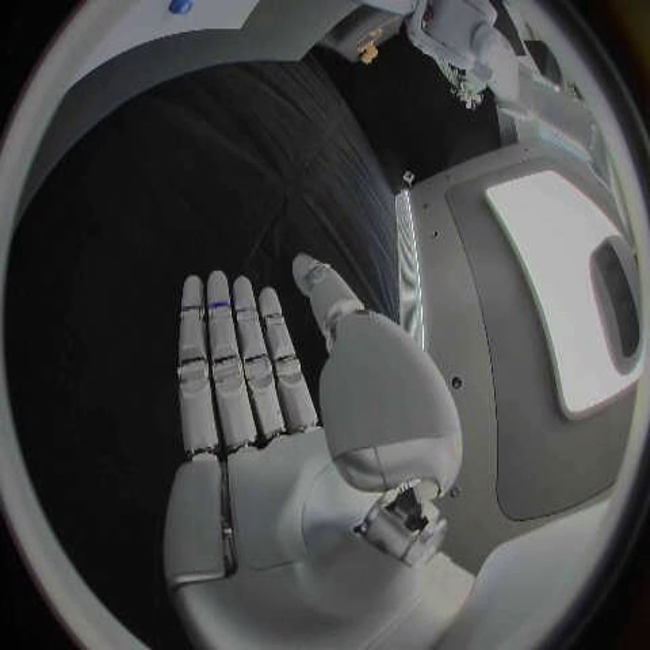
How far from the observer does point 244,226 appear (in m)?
0.578

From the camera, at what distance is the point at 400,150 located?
220.8cm

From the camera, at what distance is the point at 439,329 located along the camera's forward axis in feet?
5.030

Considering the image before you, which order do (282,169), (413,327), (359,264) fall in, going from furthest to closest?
(413,327) → (359,264) → (282,169)

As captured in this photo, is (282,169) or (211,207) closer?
(211,207)

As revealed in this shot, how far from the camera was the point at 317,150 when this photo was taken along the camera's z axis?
104.0 cm

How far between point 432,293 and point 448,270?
0.887ft

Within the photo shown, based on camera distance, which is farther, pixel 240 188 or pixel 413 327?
pixel 413 327

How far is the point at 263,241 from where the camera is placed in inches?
25.24

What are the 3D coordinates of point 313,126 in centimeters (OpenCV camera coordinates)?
(-4.4, -115.9, 104.1)

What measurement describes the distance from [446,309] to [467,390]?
68.1 cm

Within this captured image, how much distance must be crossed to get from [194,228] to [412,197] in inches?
127.79

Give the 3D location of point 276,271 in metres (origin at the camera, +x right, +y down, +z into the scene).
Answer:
(-0.162, -0.163, 0.677)

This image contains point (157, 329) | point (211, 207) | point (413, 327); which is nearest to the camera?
point (157, 329)

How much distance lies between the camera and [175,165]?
0.383 m

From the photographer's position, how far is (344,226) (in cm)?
119.3

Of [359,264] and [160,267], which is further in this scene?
[359,264]

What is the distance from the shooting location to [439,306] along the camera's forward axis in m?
1.611

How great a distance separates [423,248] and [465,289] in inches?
32.71

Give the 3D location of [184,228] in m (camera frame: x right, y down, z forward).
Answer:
(-0.387, -0.222, 0.416)

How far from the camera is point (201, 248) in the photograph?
45.3cm

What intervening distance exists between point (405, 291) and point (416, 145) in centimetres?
187.9

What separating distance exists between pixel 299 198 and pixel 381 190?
74.82 inches
